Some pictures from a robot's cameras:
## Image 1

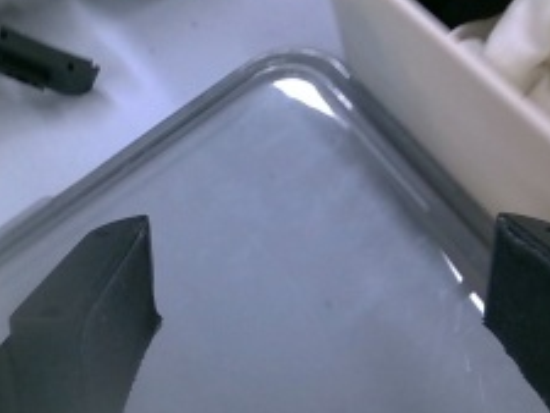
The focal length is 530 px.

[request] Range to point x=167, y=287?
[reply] 196 millimeters.
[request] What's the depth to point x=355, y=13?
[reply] 160 millimeters.
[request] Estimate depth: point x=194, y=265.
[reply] 197 millimeters.
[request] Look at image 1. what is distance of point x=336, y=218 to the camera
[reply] 192 millimeters.
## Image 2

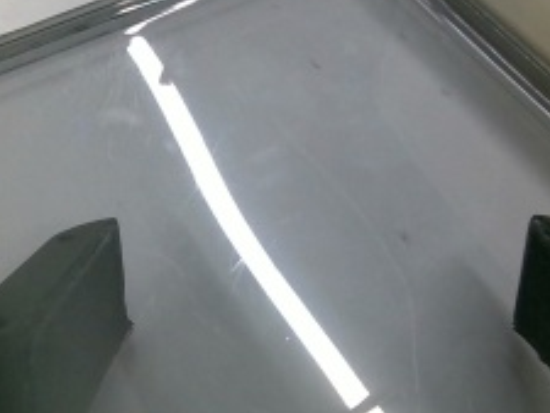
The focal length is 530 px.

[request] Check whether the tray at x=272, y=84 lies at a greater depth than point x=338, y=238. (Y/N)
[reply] Y.
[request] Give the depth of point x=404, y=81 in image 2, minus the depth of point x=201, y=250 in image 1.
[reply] -60 millimeters.
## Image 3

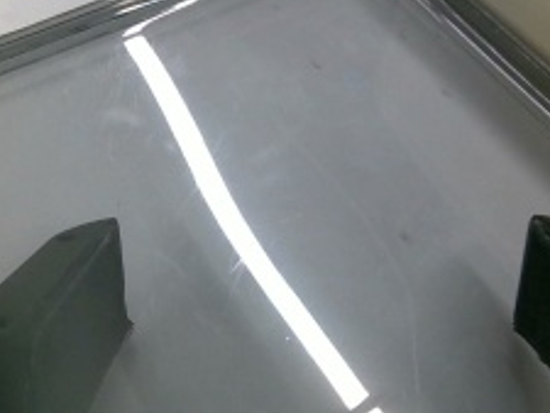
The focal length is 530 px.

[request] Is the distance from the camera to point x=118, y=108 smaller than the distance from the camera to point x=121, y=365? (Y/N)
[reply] N.
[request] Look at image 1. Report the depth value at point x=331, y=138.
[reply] 204 millimeters.
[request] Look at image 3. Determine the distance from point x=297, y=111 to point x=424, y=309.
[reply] 57 millimeters.
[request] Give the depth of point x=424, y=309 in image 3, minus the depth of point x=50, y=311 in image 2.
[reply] 45 millimeters.
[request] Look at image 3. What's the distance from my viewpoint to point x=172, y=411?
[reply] 98 millimeters.
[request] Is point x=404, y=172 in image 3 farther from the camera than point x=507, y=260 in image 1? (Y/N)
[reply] Y.
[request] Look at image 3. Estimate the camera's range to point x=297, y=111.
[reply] 134 millimeters.
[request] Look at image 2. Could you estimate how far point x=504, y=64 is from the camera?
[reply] 141 millimeters.
